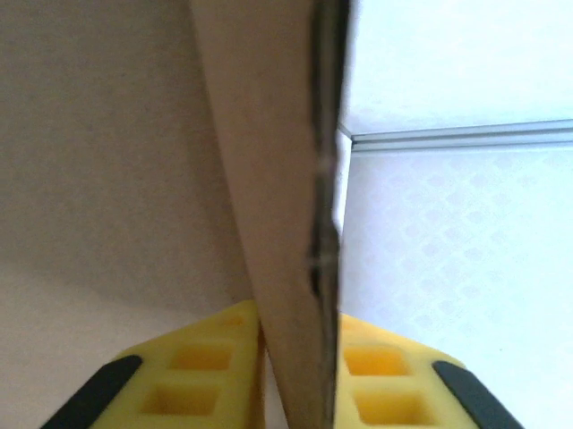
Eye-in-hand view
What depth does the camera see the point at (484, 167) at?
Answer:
Depth: 632 mm.
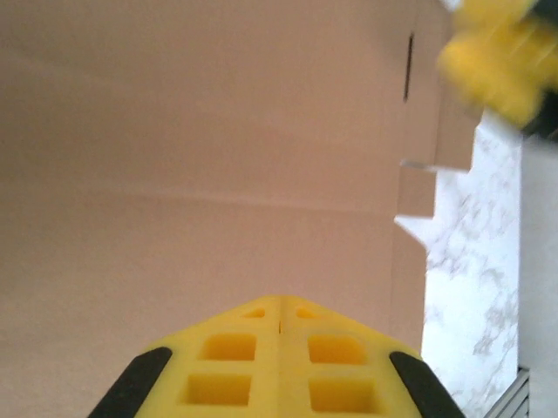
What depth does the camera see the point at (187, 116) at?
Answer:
Depth: 168 mm.
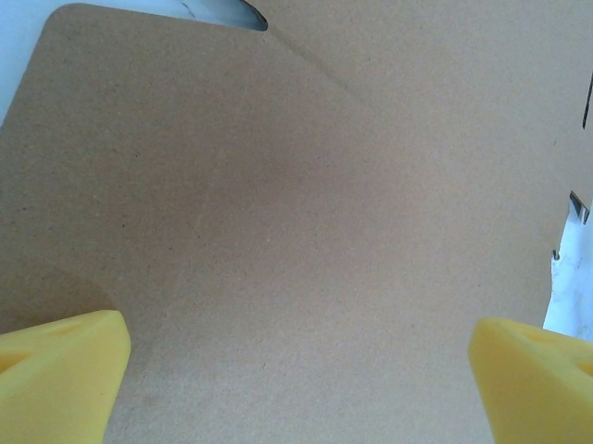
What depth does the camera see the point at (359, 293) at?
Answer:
Depth: 157 mm.
